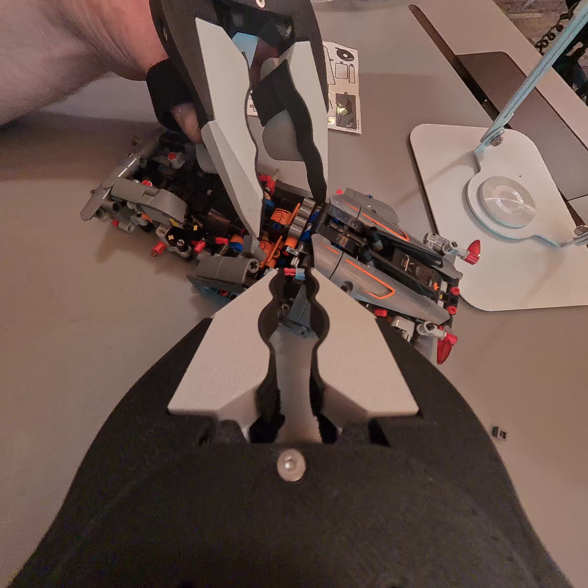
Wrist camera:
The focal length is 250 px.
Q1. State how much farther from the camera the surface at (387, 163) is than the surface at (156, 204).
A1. 10.6 cm

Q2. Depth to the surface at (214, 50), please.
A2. 11.9 cm

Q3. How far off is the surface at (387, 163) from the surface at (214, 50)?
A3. 20.6 cm

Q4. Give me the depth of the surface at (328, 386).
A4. 6.9 cm

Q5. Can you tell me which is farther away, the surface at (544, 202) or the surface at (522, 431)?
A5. the surface at (544, 202)

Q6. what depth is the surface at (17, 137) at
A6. 21.6 cm

